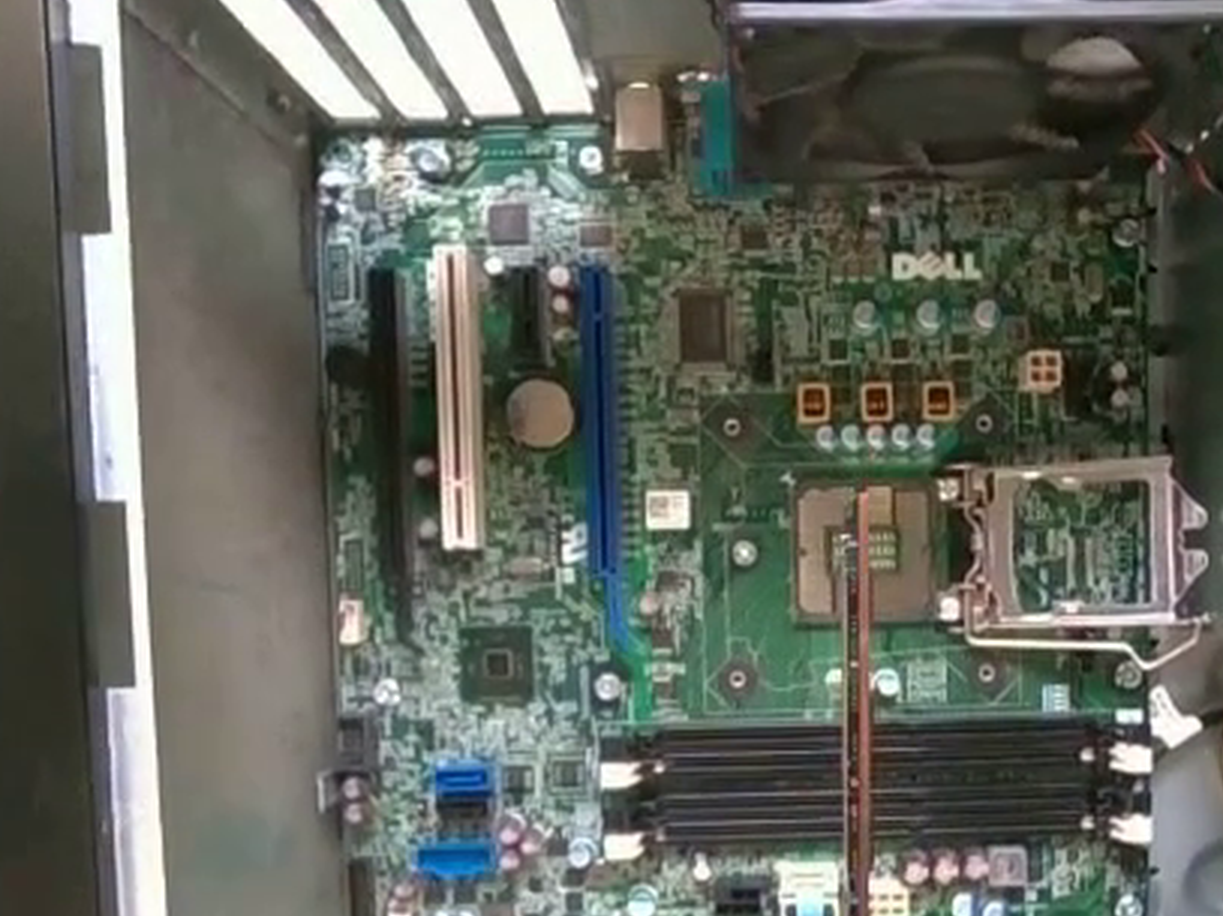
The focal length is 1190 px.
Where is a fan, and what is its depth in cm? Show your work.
Location: (936, 40)
Endpoints: (734, 43), (1191, 43)
Size in pixels = 1191 - 734 = 457 px
Real size ≈ 8.6 cm
Depth = focal length × real size / size in pixels = 1190 × 8.6 / 457 = 22.4 cm
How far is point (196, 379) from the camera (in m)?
0.278
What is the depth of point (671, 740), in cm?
35.3
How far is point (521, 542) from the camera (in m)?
0.354
